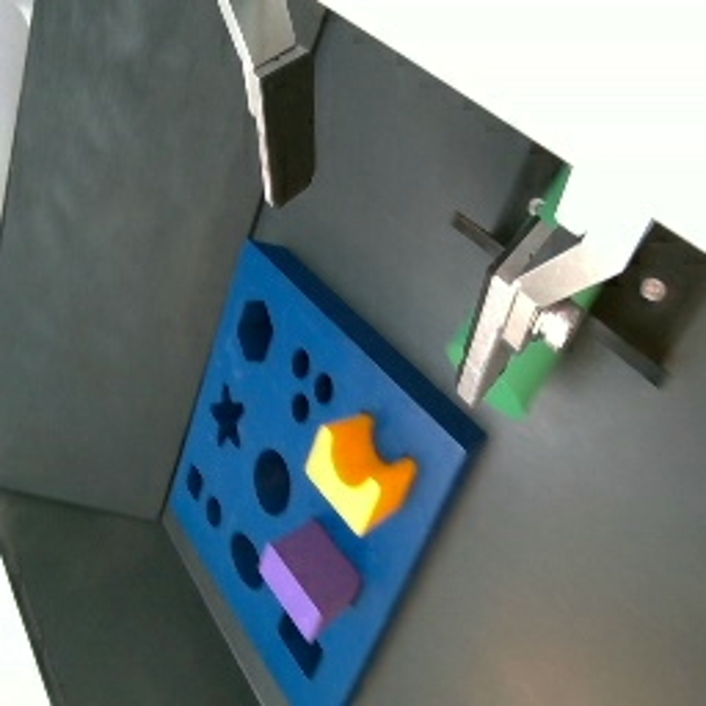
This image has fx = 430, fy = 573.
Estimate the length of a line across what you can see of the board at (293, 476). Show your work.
True size ≈ 32.1 cm
Edge pixels: (218, 621), (370, 330)
Apparent size = √((370 - 218)² + (621 - 330)²) = 328 px
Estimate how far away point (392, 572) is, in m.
0.303
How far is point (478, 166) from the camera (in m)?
0.311
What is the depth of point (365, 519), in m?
0.255
